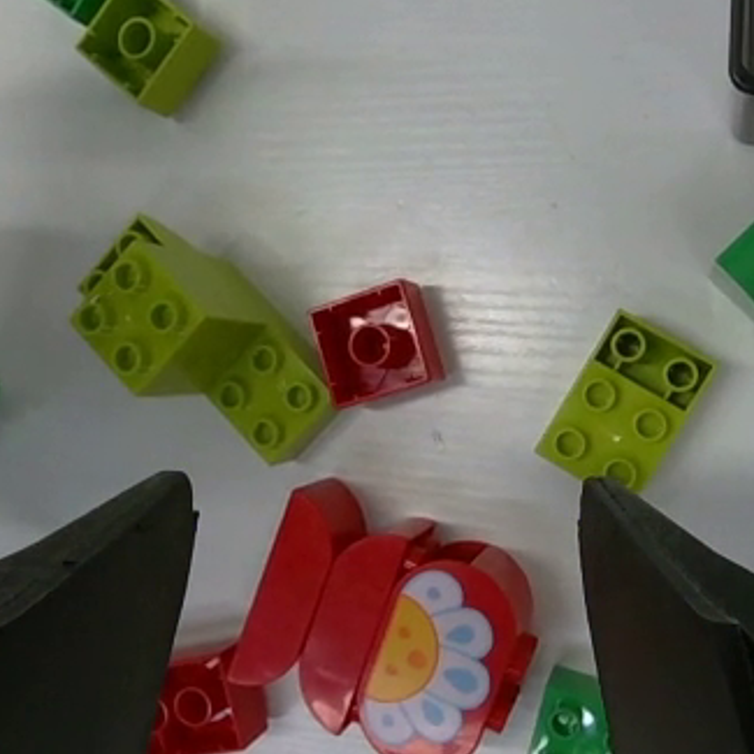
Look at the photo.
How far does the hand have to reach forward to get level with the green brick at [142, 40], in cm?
20 centimetres
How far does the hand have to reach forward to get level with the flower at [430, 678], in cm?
2 centimetres
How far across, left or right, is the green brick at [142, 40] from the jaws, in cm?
9 centimetres to the left
